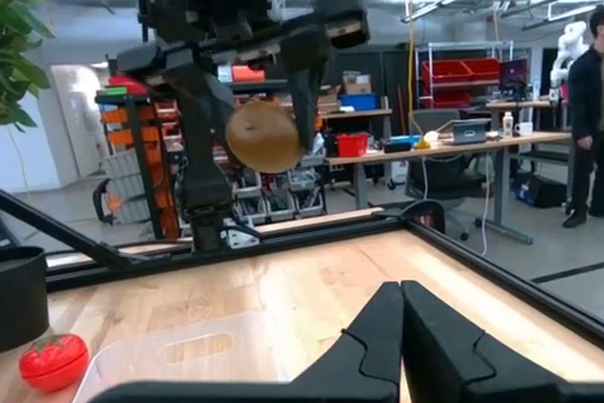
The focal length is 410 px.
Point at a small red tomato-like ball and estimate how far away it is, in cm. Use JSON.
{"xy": [54, 362], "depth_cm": 38.1}
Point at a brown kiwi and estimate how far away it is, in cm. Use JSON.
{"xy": [263, 143], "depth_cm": 29.4}
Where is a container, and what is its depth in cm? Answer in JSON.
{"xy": [1, 299], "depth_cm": 44.6}
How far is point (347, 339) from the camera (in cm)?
7.1
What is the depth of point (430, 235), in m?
0.717
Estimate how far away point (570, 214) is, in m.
3.288
